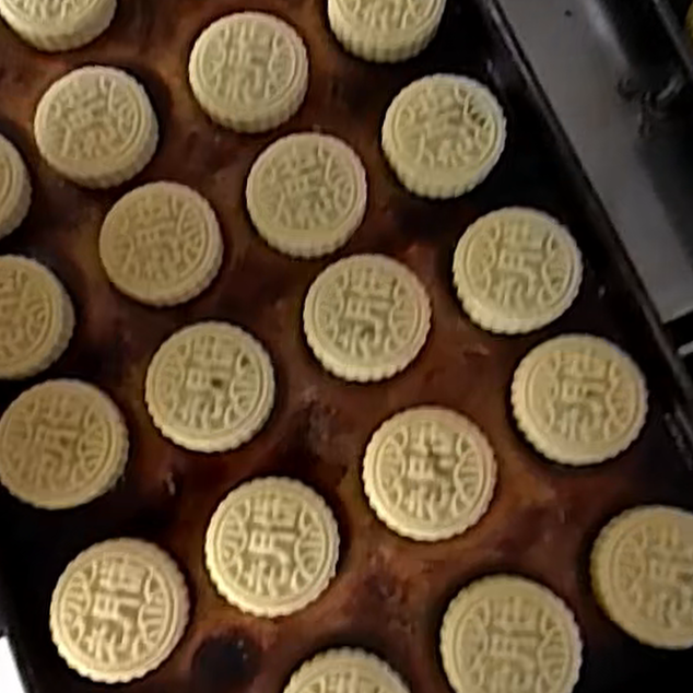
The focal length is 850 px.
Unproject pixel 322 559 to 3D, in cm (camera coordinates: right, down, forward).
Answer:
(-1.3, 11.5, 46.9)

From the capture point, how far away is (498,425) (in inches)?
19.78

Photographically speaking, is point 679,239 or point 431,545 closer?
point 431,545

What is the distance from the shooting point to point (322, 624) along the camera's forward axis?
48.5cm

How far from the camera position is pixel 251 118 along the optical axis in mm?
521

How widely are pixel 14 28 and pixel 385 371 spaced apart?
320 millimetres

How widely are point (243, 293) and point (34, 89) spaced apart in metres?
0.197

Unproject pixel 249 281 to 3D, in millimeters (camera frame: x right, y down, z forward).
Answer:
(-61, -41, 531)

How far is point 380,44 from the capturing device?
1.740ft

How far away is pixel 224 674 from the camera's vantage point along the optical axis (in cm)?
48.1

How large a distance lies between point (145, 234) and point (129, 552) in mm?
181

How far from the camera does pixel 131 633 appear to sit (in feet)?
1.509

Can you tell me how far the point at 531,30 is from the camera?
1.953ft

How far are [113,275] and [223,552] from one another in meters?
0.172

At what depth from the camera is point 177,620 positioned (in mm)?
468

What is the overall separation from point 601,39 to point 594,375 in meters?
0.246

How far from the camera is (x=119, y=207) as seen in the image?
502 millimetres

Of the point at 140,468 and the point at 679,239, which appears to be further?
the point at 679,239

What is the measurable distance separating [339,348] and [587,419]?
144 millimetres

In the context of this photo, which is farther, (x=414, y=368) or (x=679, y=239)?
(x=679, y=239)

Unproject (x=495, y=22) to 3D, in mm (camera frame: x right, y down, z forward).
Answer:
(92, -201, 526)
